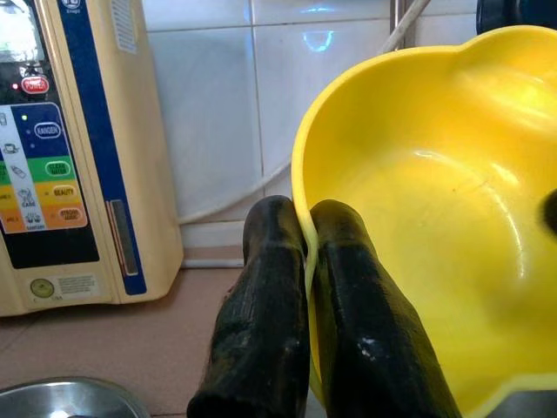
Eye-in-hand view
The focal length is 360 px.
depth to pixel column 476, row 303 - 0.132 meters
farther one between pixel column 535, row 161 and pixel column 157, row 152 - pixel column 157, row 152
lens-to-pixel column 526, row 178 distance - 0.143 meters
